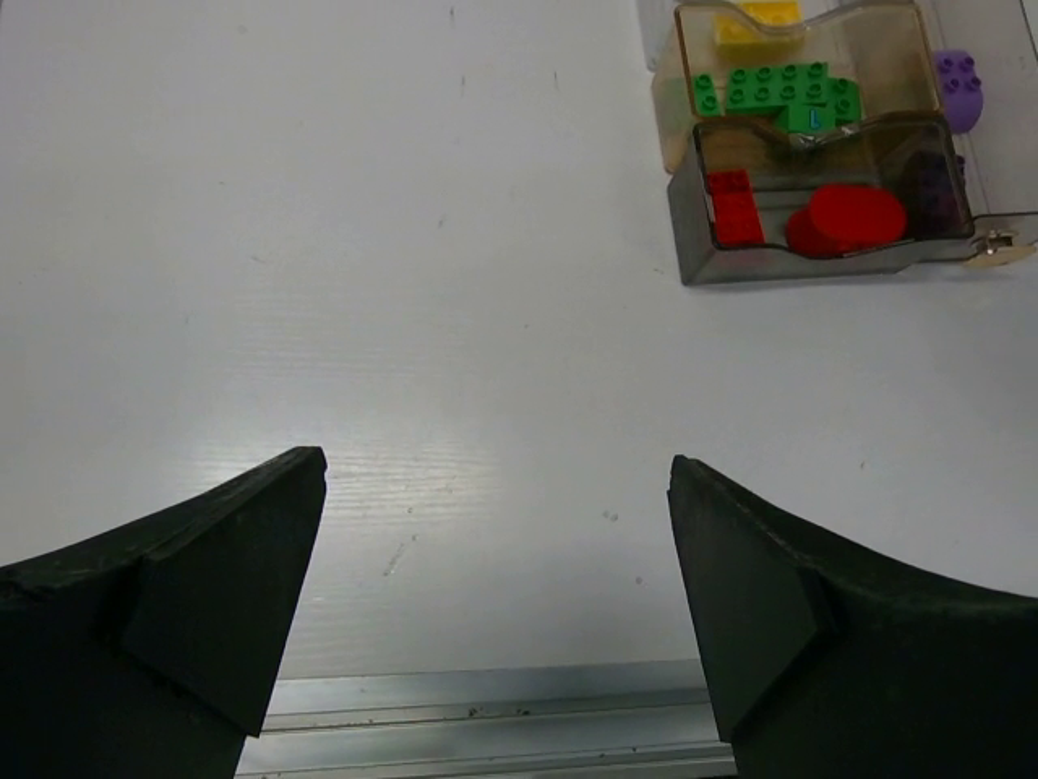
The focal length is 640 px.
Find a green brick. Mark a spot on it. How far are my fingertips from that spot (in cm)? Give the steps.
Where the fingertips would meet: pixel (493, 466), depth: about 14.9 cm
Green brick: pixel (813, 120), depth: about 40.7 cm
Forward = object depth - fingertip depth = 40.7 - 14.9 = 25.8 cm
Right of the fingertips: about 19.6 cm
Down from the fingertips: about -19.3 cm
Straight-line distance = sqrt(forward^2 + right^2 + down^2) = sqrt(25.8^2 + 19.6^2 + (-19.3)^2) = 37.7 cm
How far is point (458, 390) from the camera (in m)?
0.387
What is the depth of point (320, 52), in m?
0.427
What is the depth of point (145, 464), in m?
0.363
